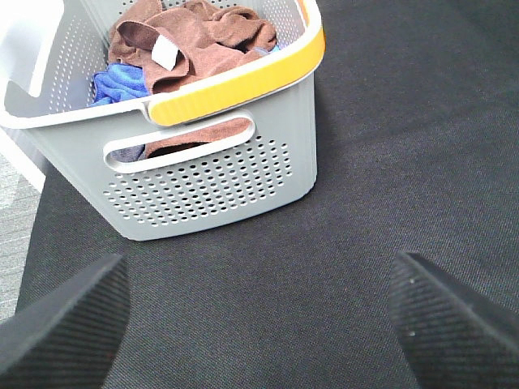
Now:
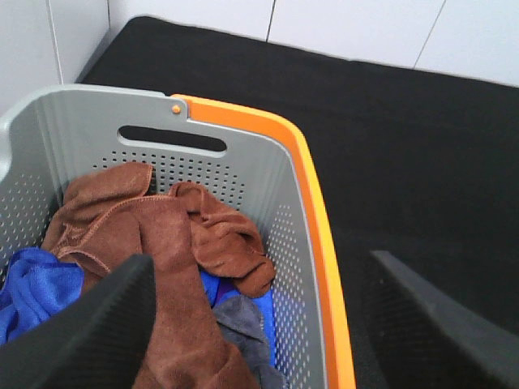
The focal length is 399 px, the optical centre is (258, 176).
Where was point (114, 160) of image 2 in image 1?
[131, 1]
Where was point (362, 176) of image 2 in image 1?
out of view
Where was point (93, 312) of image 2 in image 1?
on the gripper
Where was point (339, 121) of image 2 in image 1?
out of view
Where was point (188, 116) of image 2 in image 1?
out of view
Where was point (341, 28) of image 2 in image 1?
out of view
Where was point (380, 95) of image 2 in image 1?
out of view
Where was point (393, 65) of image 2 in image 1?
out of view
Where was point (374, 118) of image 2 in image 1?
out of view
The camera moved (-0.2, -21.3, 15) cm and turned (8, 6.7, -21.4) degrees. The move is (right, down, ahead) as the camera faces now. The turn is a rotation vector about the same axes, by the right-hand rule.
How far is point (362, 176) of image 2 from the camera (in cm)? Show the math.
Match in image 1: out of view, so can't triangulate
Depth ~ 65.7 cm
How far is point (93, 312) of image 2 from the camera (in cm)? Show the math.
Match in image 1: it moves with the camera, so can't triangulate
Depth ~ 8.3 cm
